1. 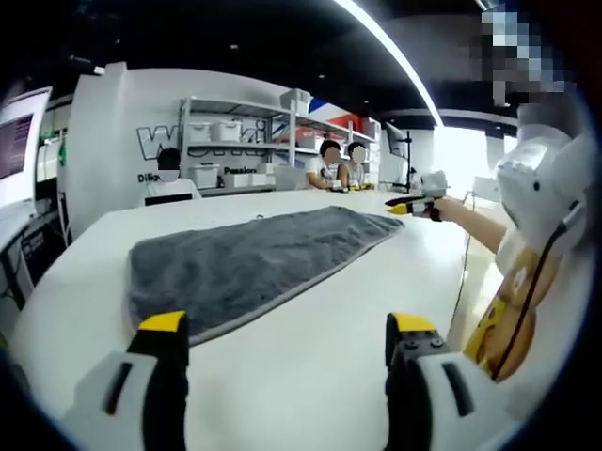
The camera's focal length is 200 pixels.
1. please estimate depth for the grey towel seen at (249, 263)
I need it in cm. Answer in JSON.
{"estimate_cm": 29.6}
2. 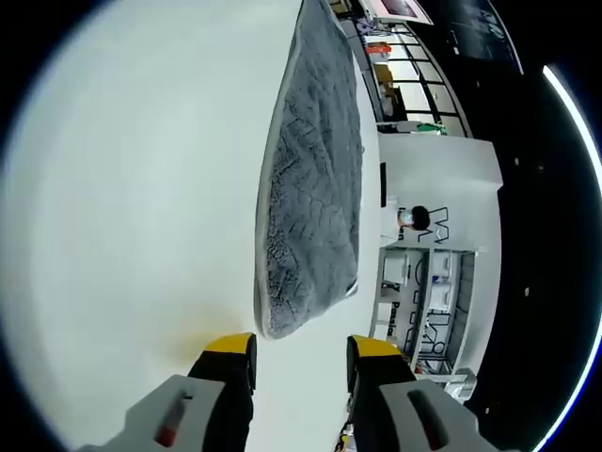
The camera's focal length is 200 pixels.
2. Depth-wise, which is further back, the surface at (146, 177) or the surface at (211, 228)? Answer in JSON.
{"estimate": "surface at (211, 228)"}
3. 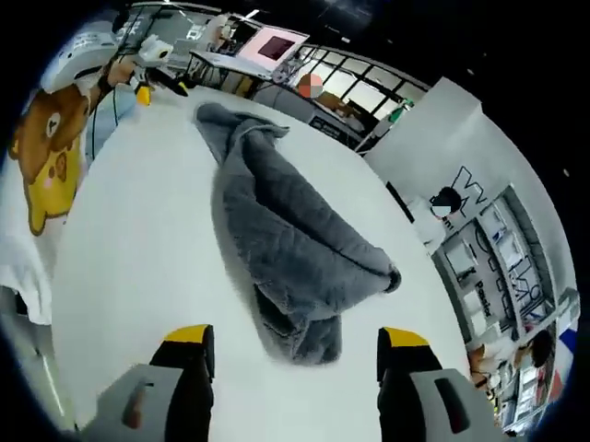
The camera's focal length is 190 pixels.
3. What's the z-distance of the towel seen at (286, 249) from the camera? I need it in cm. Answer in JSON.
{"estimate_cm": 20.9}
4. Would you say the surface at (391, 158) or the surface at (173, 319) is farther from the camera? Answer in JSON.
{"estimate": "surface at (391, 158)"}
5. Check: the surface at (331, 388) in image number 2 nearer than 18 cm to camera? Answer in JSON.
{"estimate": false}
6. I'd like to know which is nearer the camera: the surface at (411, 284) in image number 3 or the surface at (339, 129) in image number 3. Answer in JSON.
{"estimate": "surface at (411, 284) in image number 3"}
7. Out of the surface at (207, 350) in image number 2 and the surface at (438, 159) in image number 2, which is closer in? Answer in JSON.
{"estimate": "surface at (207, 350) in image number 2"}
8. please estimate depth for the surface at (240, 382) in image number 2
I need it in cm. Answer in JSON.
{"estimate_cm": 6.2}
